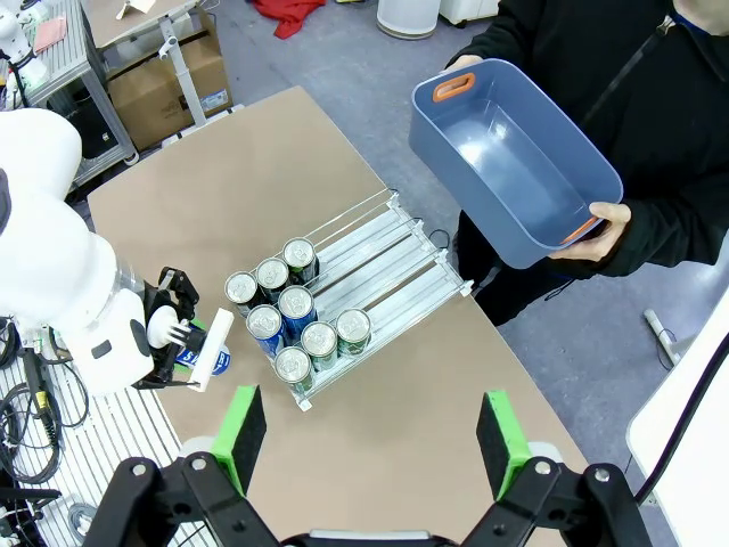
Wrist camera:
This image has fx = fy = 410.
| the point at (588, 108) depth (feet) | 1.7 |
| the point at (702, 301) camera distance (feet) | 5.9 |
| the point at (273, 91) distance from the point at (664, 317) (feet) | 8.1 |
